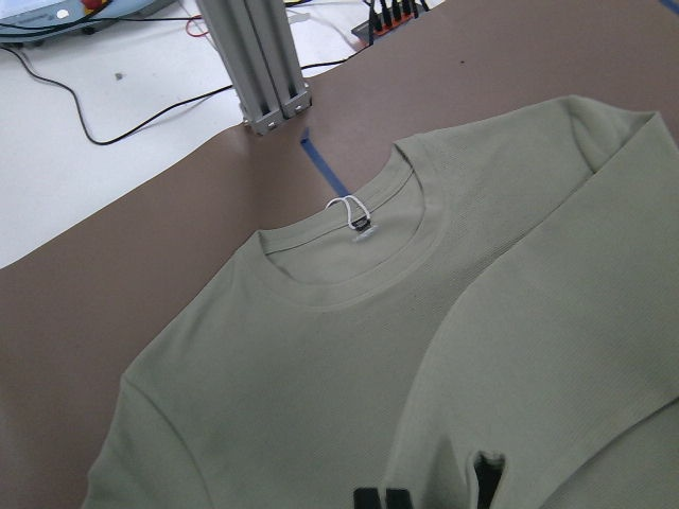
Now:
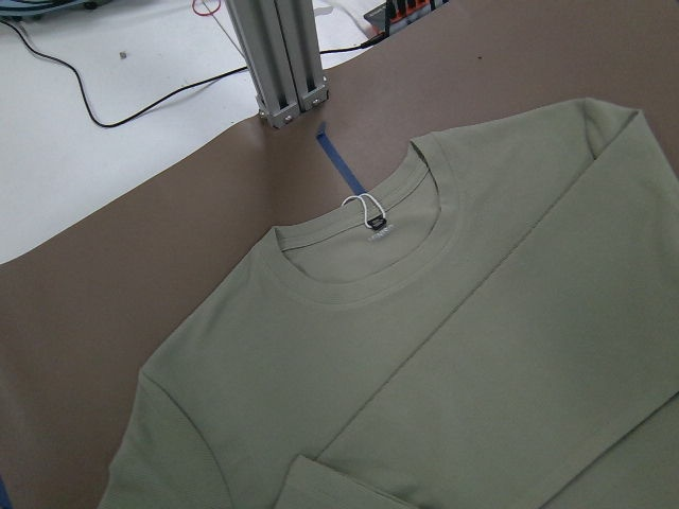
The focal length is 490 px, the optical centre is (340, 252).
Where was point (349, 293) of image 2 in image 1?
[333, 294]
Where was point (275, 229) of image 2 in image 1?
[258, 233]
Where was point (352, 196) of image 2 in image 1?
[336, 199]
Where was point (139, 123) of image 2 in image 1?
[133, 140]
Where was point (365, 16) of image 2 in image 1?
[353, 31]
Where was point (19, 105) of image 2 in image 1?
[18, 126]
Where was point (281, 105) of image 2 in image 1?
[263, 112]
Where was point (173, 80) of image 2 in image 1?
[166, 97]
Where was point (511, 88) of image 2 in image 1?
[494, 89]
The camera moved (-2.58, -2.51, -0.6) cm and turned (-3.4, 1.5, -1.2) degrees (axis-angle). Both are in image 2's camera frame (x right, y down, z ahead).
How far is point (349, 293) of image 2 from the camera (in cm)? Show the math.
In image 1: (333, 294)
Lens distortion: small
Without the rotation = (333, 294) rotated by (3.4, -1.5, 1.2) degrees = (320, 265)
Disparity in x = 320 - 349 = -29 px
Pixels from centre = 320 - 340 = -20 px
Depth = (focal length * move right - pixels from centre * move ahead) / disparity = (490 * (-2.58) - (-20) * (-0.6)) / (-29) = (-1264.2 - 12) / (-29) = -1276.2 / (-29) = 44.0 cm
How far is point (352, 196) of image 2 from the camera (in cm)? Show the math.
In image 1: (336, 199)
Lens distortion: small
Without the rotation = (336, 199) rotated by (3.4, -1.5, 1.2) degrees = (325, 169)
Disparity in x = 325 - 352 = -27 px
Pixels from centre = 325 - 340 = -15 px
Depth = (focal length * move right - pixels from centre * move ahead) / disparity = (490 * (-2.58) - (-15) * (-0.6)) / (-27) = (-1264.2 - 9) / (-27) = -1273.2 / (-27) = 47.2 cm
